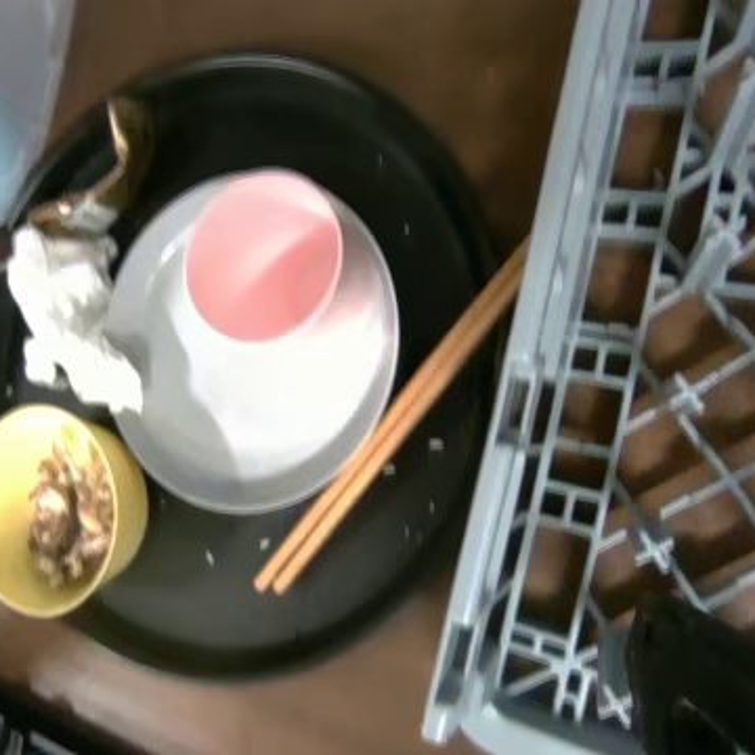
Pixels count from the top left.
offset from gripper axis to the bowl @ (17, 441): Left 173 mm / down 143 mm.
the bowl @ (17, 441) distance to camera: 426 mm.
